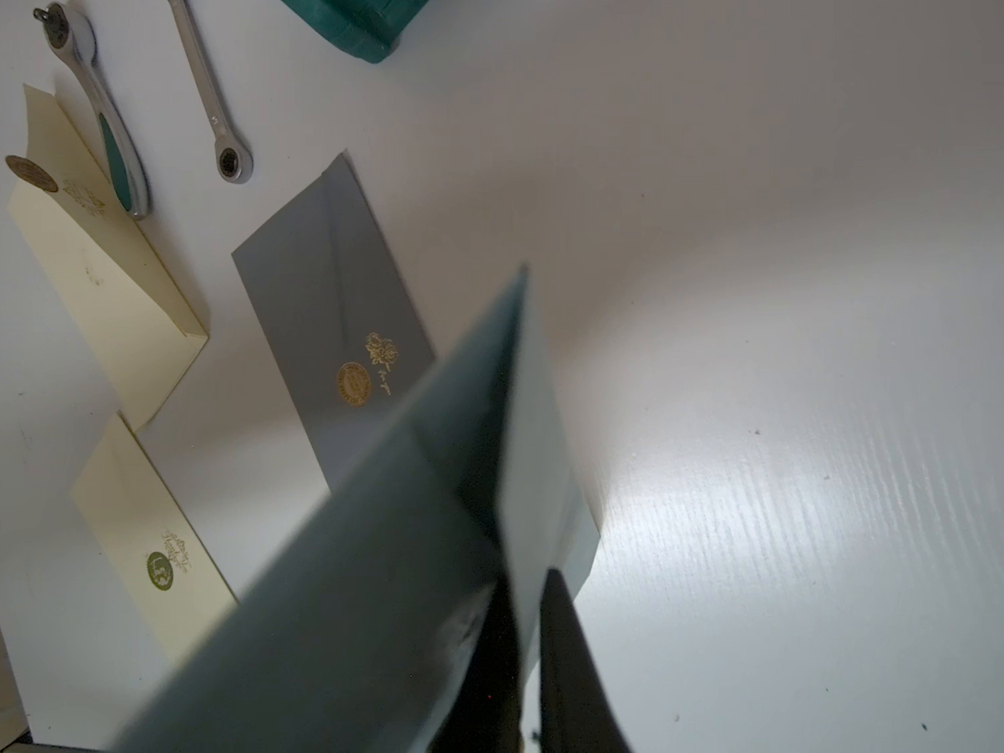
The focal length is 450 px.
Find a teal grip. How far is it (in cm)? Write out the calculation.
Location: (111, 146)
Edges: (106, 122), (126, 210)
Span in the image = √((126 − 106)² + (210 − 122)²) = 90 px
True span ≈ 6.2 cm
Depth = focal length × true span ÷ span in the image = 450 × 6.2 ÷ 90 = 31.0 cm
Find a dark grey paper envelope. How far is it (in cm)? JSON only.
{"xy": [329, 296], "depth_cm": 27.6}
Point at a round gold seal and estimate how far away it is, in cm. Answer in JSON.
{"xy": [351, 379], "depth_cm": 27.6}
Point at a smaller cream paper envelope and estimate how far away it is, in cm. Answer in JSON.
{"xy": [124, 301], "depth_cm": 34.5}
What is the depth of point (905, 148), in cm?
17.2
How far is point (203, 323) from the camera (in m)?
0.32
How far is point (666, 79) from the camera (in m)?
0.20
